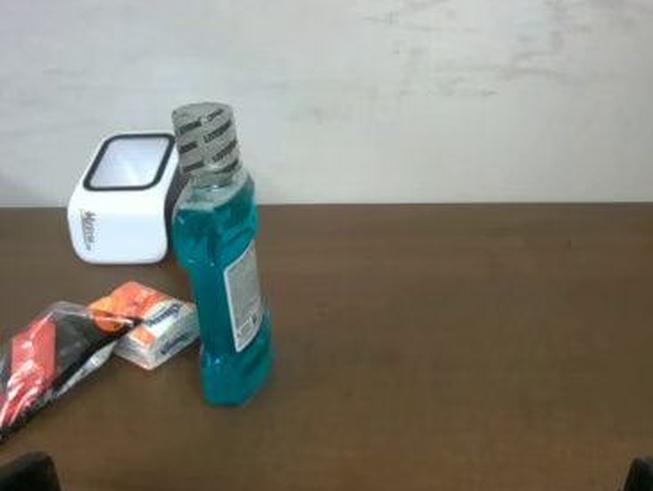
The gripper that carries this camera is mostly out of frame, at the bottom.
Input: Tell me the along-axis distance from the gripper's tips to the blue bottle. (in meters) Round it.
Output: 0.21 m
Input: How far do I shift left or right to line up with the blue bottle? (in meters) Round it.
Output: left 0.06 m
